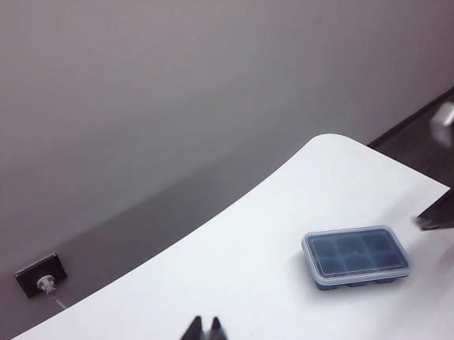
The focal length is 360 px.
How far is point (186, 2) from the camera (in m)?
0.67
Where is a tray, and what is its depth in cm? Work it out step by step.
Position in the image: (356, 260)
Edges: (307, 262), (403, 249)
Span in pixels = √((403 − 307)² + (262 − 249)²) = 97 px
Physical span ≈ 11.5 cm
Depth = focal length × physical span / span in pixels = 360 × 11.5 / 97 = 42.7 cm
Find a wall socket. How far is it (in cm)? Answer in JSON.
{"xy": [37, 275], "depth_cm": 77.1}
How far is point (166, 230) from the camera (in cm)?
97.6
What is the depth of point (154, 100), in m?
0.73
